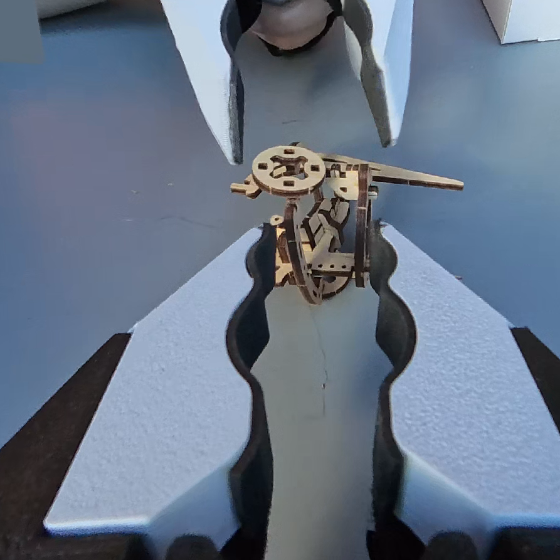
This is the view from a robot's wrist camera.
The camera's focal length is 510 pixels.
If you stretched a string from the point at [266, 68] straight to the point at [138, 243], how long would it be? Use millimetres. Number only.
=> 123
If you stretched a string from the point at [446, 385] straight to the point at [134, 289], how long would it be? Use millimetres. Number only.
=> 154
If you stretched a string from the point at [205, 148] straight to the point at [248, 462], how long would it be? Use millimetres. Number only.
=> 199
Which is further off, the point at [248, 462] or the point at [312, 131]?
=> point at [312, 131]
